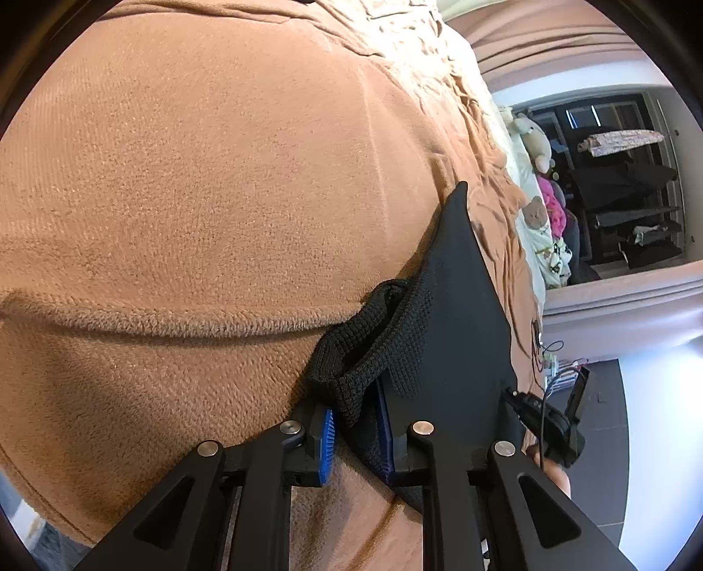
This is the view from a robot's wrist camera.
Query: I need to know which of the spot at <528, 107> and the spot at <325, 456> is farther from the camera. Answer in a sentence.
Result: The spot at <528, 107> is the more distant one.
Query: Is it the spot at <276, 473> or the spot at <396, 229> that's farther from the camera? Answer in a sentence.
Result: The spot at <396, 229> is farther.
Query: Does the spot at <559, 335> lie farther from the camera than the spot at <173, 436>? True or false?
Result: true
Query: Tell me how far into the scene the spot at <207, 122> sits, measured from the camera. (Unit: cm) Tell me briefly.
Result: About 8.0 cm from the camera.
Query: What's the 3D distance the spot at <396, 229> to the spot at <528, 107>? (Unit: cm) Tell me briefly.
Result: Close to 183.7 cm.
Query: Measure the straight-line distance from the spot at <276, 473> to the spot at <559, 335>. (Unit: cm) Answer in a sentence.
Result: They're about 207.6 cm apart.
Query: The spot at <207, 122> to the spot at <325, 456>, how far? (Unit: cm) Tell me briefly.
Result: Somewhere around 13.2 cm.
